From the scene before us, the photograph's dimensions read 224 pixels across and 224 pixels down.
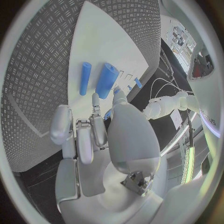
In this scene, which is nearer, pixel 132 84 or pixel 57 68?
pixel 57 68

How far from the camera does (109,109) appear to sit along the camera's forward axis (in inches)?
14.41

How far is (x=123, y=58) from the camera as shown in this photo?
0.131 meters

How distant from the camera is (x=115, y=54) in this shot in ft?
0.354

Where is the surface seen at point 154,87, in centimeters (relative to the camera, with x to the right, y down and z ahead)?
(57.2, -24.9, 66.9)

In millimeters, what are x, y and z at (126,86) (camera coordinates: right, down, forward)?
(78, -90, 269)

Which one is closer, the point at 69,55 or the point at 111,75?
the point at 69,55

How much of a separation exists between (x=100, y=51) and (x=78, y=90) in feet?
0.239

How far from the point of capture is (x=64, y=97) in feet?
0.341

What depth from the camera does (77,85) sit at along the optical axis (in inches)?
4.12

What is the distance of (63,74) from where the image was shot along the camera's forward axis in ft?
0.246

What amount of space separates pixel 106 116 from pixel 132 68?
269 millimetres

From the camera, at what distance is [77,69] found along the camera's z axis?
0.273 feet

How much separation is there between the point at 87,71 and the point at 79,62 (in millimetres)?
18

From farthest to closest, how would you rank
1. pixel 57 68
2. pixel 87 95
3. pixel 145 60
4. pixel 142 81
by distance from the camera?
pixel 142 81 → pixel 145 60 → pixel 87 95 → pixel 57 68

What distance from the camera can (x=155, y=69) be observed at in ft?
1.567

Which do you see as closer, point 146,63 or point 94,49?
point 94,49

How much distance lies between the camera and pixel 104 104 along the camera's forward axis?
264 millimetres

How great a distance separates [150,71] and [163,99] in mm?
206

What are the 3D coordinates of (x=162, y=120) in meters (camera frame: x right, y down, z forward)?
(0.928, 0.135, 0.882)

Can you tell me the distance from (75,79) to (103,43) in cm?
6.6

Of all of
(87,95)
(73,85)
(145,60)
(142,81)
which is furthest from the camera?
(142,81)

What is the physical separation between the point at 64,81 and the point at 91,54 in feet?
0.185
